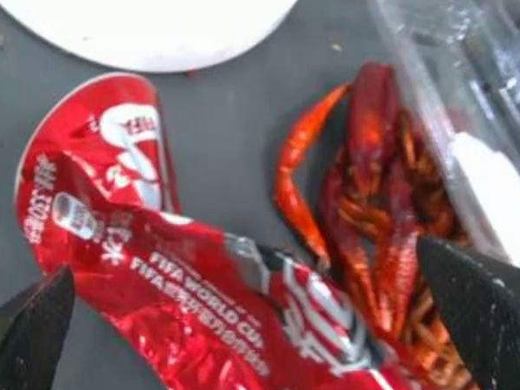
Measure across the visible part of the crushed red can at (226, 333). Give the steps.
Real size ≈ 5.3 cm
Edge pixels: (168, 389), (301, 263)
Size in pixels = √((301 - 168)² + (389 - 263)²) = 183 px
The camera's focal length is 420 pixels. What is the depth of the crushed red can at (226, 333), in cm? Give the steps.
Distance from the camera = focal length × real size / size in pixels = 420 × 5.3 / 183 = 12.2 cm
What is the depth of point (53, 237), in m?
0.135
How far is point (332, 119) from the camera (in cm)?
20.5
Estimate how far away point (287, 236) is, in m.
0.188
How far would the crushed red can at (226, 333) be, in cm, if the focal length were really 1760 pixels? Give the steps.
Distance from the camera = focal length × real size / size in pixels = 1760 × 5.3 / 183 = 51.0 cm
